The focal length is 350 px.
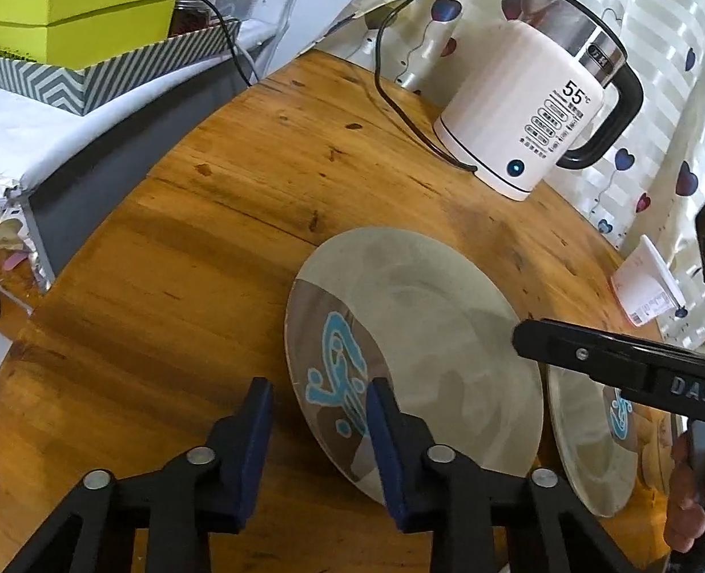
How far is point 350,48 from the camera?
43.9 centimetres

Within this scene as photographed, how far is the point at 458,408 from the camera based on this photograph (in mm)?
155

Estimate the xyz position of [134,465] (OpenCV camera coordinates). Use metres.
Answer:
(-0.073, 0.062, 0.091)

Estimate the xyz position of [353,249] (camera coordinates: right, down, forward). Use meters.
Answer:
(0.000, -0.018, 0.169)

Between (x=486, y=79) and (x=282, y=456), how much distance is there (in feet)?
1.235

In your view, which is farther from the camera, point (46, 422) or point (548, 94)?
point (548, 94)

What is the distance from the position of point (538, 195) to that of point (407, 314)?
38.9 centimetres

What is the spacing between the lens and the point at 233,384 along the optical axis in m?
0.125

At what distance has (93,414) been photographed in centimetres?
9.3

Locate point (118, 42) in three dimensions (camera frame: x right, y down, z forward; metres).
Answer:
(-0.181, -0.203, 0.184)

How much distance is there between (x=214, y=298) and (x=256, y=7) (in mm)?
520

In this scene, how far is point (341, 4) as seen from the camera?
40.3 centimetres

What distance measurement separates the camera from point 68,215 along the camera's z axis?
21.1 cm

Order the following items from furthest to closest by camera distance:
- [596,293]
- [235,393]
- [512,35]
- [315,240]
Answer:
[596,293] → [512,35] → [315,240] → [235,393]

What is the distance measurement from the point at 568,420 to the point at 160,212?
0.886 ft

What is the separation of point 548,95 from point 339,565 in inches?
15.32

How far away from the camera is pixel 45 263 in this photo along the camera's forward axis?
0.211 meters

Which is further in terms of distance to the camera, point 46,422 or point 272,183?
point 272,183

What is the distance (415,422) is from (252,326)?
0.081m

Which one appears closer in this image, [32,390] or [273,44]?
[32,390]

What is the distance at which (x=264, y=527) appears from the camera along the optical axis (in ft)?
0.327

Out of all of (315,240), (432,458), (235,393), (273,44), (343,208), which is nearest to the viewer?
(432,458)

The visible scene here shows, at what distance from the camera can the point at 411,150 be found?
12.29 inches
